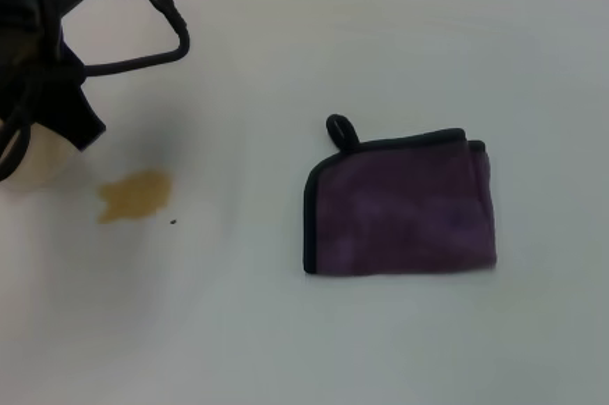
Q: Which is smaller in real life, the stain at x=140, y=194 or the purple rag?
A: stain
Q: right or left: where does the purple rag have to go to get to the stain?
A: left
